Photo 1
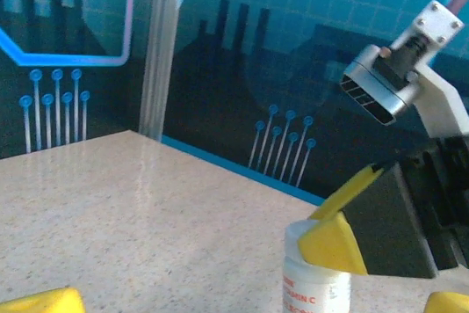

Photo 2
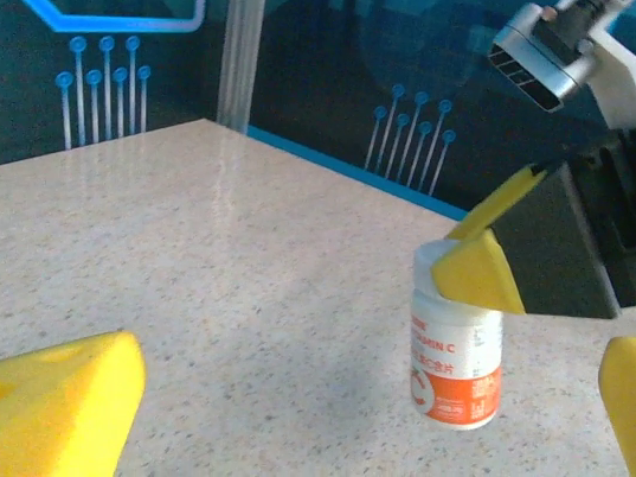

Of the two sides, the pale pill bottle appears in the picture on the right.
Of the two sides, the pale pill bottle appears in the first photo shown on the right.
